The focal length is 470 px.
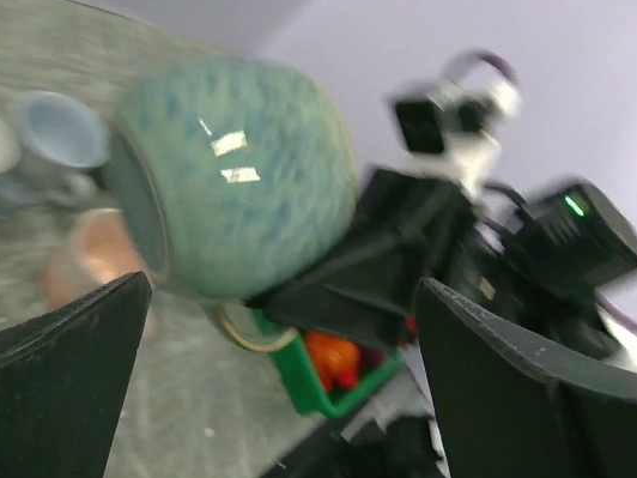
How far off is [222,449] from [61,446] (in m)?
0.470

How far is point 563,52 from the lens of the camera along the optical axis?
716 millimetres

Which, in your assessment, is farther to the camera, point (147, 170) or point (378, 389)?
point (378, 389)

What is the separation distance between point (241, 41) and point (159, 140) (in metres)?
0.869

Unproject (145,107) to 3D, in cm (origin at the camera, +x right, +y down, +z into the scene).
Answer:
(-6.5, -4.9, 17.1)

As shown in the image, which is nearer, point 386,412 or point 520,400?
point 520,400

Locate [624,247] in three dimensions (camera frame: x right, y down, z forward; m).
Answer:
(0.172, 0.005, 0.269)

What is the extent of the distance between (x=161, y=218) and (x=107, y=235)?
0.329 meters

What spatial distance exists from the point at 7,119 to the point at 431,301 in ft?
1.802

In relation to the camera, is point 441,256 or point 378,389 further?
point 378,389

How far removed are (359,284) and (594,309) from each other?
0.676 feet

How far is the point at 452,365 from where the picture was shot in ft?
0.379

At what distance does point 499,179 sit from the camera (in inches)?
30.87

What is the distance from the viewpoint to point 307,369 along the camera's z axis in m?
0.604

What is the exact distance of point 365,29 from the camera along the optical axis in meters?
0.865

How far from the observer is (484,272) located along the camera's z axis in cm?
29.5

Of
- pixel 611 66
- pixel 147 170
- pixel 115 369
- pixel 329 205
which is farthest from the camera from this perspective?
pixel 611 66

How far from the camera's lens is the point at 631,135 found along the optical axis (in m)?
0.694

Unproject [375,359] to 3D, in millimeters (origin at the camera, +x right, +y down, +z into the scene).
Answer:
(86, 184, 723)

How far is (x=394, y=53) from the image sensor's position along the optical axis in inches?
33.19

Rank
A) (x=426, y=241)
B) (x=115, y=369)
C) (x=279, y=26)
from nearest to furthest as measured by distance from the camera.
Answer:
(x=115, y=369)
(x=426, y=241)
(x=279, y=26)

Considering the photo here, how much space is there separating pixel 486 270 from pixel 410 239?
0.075m

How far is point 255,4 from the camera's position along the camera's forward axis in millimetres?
858
